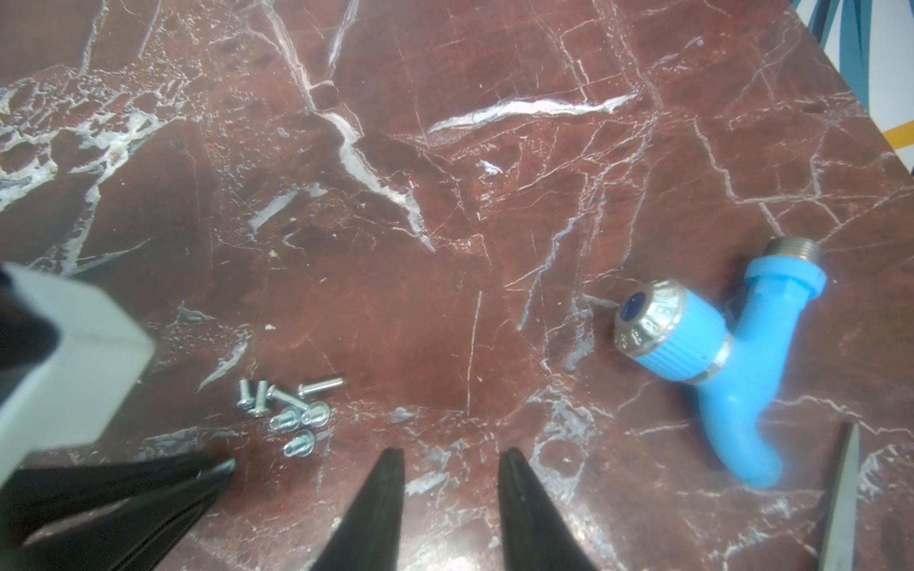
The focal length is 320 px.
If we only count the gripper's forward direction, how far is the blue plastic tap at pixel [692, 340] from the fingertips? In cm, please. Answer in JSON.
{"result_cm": 4.8}
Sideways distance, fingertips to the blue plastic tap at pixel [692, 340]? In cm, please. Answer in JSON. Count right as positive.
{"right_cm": 10.0}
